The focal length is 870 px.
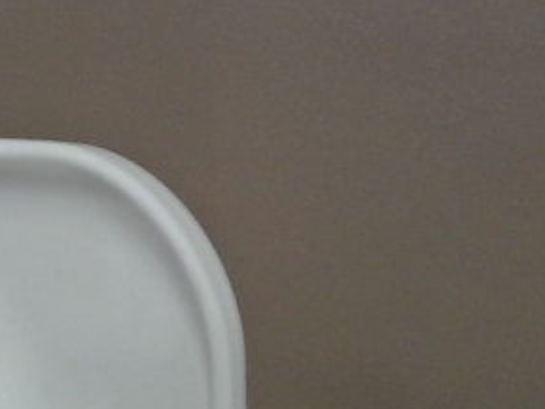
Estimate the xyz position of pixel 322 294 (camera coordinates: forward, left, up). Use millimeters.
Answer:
(245, -14, -25)

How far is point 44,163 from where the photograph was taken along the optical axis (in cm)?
18.6

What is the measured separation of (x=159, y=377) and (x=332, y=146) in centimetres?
8.2

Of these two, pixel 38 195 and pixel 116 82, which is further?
pixel 116 82

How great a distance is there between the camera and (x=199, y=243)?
0.185 m

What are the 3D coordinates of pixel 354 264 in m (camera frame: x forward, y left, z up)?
(0.242, -0.022, -0.016)

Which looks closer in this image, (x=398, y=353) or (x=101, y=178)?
(x=101, y=178)

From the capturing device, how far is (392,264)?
24.0 centimetres

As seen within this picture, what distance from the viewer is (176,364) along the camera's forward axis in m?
0.187

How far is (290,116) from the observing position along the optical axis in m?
0.238

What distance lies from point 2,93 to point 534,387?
0.169 meters

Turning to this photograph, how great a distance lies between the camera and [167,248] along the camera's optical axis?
18.3 cm

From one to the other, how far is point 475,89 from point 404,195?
3.2 cm

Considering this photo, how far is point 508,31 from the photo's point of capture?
0.734ft

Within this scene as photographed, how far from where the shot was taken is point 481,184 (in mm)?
232

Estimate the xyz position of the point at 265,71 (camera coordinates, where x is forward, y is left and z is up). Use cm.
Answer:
(23.7, 0.2, 3.6)

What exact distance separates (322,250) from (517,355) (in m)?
0.056

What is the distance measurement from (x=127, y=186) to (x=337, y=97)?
7.4 cm

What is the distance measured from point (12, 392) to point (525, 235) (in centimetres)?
13.3

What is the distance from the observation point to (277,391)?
0.253 meters
